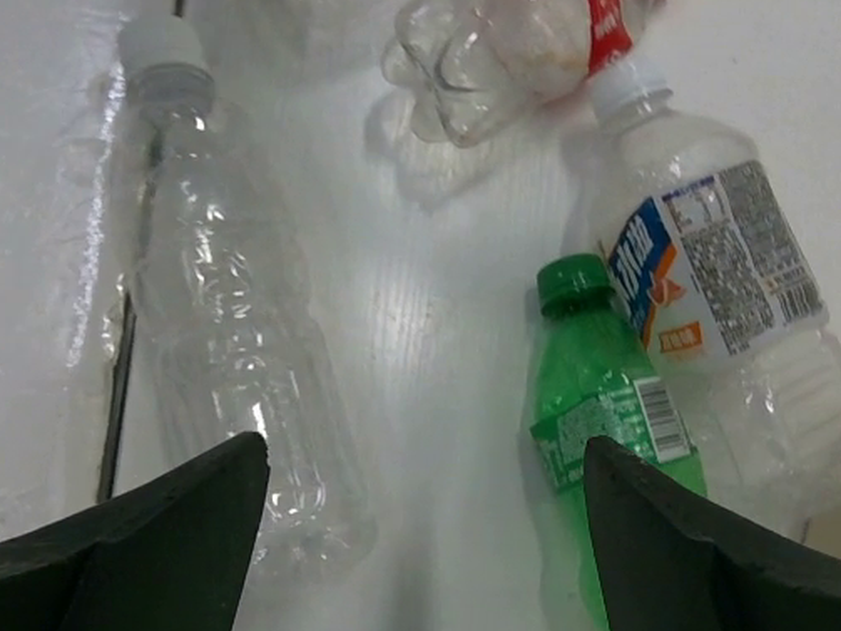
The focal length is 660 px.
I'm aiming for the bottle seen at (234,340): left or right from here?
Left.
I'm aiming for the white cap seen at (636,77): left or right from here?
Right.
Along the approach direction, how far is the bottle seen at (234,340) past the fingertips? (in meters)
Around 0.102 meters.
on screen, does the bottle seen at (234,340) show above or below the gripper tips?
Above.
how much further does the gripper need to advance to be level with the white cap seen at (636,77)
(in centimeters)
Around 18.5 centimeters.
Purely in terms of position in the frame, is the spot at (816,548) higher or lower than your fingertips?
Lower.
